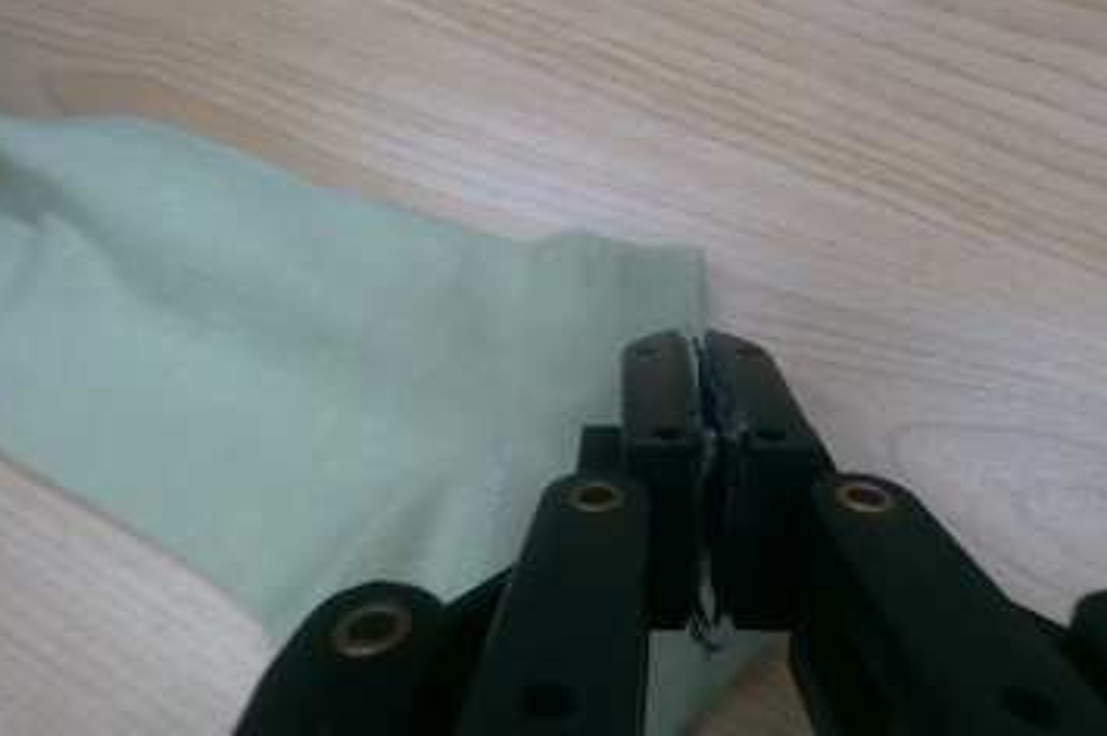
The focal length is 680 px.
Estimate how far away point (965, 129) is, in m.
0.138
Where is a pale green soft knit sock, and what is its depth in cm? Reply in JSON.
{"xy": [300, 369], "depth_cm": 10.5}
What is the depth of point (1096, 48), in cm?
14.4
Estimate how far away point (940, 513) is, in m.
0.110
